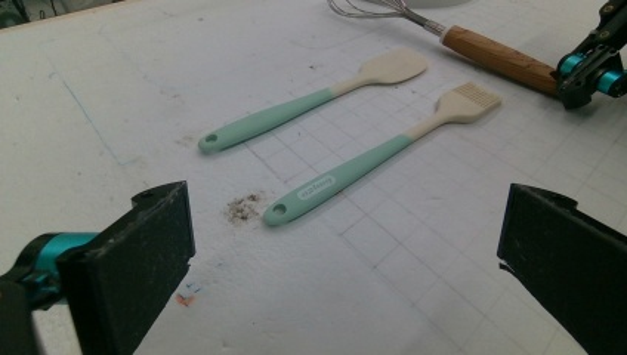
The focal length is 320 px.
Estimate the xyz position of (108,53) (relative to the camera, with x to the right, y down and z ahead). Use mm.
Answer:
(-189, -113, 293)

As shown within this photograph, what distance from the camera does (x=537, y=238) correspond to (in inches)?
3.25

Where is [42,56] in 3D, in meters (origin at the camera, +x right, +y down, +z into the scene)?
(-0.245, -0.108, 0.287)

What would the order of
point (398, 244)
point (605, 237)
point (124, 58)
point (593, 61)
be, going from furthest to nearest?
1. point (124, 58)
2. point (593, 61)
3. point (398, 244)
4. point (605, 237)

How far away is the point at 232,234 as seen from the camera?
0.551 ft

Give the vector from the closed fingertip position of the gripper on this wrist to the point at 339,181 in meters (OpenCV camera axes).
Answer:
(0.005, -0.005, 0.073)

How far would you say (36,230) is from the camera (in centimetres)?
16.9

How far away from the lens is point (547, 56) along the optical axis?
0.986ft

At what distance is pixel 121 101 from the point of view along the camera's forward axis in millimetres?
244

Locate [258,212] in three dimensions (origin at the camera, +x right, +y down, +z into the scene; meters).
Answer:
(-0.031, 0.019, 0.178)

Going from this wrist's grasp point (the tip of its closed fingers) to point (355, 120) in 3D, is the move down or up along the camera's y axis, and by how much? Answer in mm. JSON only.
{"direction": "up", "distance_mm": 48}

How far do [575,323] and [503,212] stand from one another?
0.394ft

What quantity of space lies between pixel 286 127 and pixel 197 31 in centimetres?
17.9

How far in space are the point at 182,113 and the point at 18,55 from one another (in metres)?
0.189

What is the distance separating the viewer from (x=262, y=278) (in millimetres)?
152

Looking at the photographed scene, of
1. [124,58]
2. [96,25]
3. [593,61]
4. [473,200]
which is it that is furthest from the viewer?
[96,25]

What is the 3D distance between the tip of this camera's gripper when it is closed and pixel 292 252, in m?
0.061

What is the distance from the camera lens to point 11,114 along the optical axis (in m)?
0.232

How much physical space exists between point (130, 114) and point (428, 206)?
0.704 feet

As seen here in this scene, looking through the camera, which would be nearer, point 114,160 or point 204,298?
point 204,298

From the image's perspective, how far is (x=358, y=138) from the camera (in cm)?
21.9

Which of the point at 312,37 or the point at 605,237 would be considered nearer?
the point at 605,237

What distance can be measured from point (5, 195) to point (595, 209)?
338 mm

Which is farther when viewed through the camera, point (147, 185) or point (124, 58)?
point (124, 58)

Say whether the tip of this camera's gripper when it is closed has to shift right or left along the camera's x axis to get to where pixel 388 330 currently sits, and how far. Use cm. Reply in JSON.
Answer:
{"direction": "right", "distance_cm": 2.2}

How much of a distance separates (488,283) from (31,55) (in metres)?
0.399

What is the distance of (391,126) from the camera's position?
228mm
